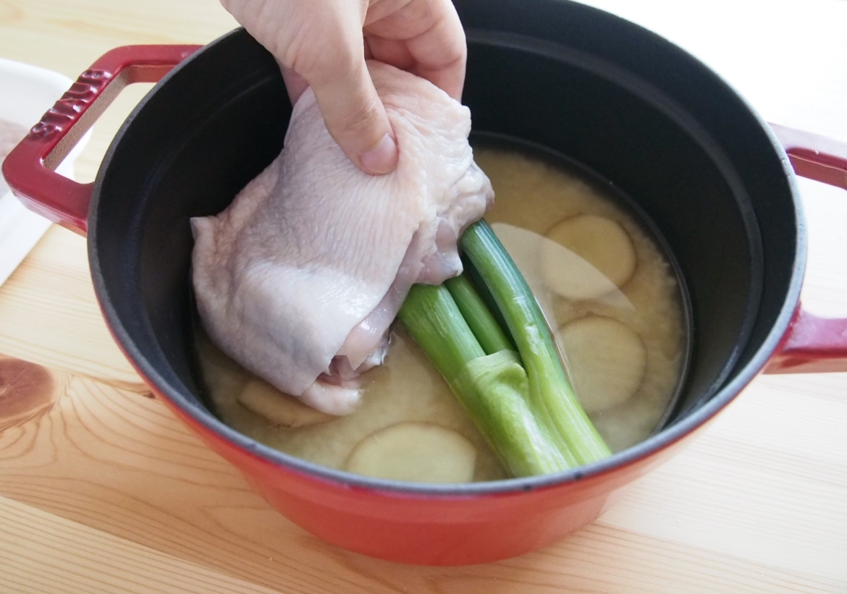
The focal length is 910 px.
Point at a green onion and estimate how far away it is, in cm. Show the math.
Location: (533, 345)
Endpoints: (474, 223), (589, 462)
Apparent size = √((589 - 474)² + (462 - 223)²) = 265 px
Real size ≈ 9.5 cm
Depth = focal length × real size / apparent size = 910 × 9.5 / 265 = 32.6 cm
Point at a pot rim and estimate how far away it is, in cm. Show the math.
Location: (464, 488)
Endpoints: (124, 350), (769, 355)
Apparent size = √((769 - 124)² + (355 - 350)²) = 645 px
Real size ≈ 16.8 cm
Depth = focal length × real size / apparent size = 910 × 16.8 / 645 = 23.7 cm
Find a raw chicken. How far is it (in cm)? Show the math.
Location: (336, 244)
Endpoints: (239, 361), (456, 103)
Apparent size = √((456 - 239)² + (361 - 103)²) = 337 px
Real size ≈ 12.4 cm
Depth = focal length × real size / apparent size = 910 × 12.4 / 337 = 33.5 cm
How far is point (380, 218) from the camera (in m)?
0.327
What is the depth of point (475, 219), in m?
0.354
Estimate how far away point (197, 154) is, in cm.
34.4
